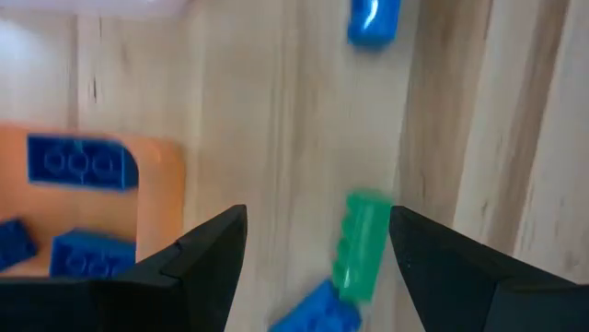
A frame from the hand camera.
The green block at (x=361, y=243) lies at a distance from the blue block at (x=317, y=309) of about 5.8 cm.
Point (x=552, y=211) lies at a distance from the orange bin at (x=157, y=175) of about 25.9 cm.
Point (x=226, y=281) lies at a distance from point (x=275, y=193) of about 13.1 cm.
Point (x=305, y=73) lies at a distance from point (x=571, y=157) of about 18.7 cm.
Point (x=79, y=93) lies at a distance from point (x=245, y=120) of about 11.8 cm.
Relative to the camera, the green block at (x=361, y=243) sits at a depth of 19.0 cm.
